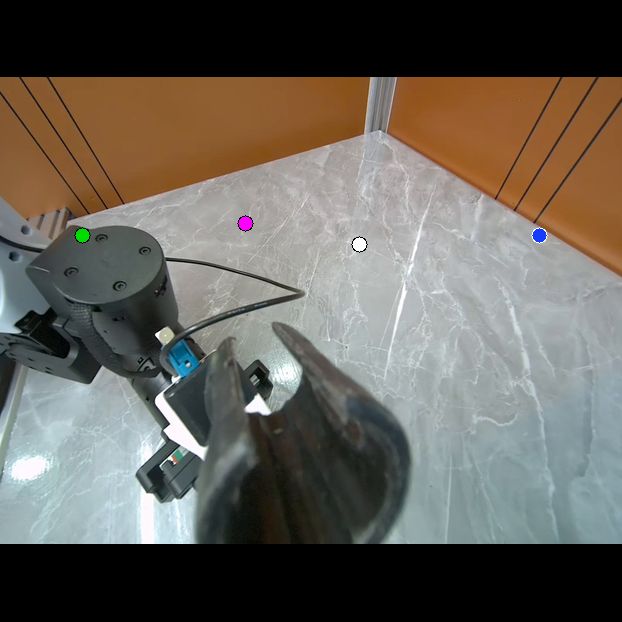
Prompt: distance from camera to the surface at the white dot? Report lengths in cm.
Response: 40.0 centimetres

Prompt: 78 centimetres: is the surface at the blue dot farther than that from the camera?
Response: No

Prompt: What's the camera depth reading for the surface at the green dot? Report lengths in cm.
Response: 14.7 centimetres

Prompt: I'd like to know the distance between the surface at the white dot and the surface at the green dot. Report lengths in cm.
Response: 33.2 centimetres

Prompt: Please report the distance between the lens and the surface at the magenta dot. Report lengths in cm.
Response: 43.9 centimetres

